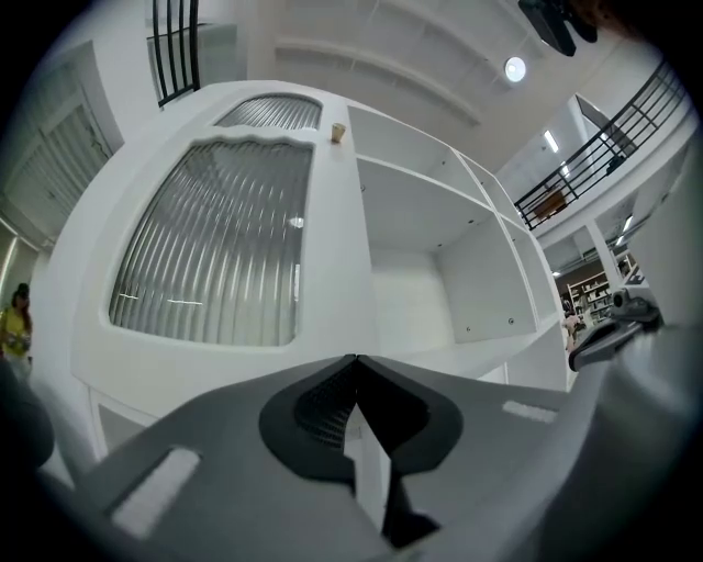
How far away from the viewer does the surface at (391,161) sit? 50.3 centimetres
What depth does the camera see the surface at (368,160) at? 22.3 centimetres
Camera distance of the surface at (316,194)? 14.9 centimetres
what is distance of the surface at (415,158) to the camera 48.9 centimetres
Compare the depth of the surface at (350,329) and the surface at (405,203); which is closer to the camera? the surface at (350,329)
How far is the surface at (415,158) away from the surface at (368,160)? 41.0 centimetres
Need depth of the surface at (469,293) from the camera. 41.1 centimetres
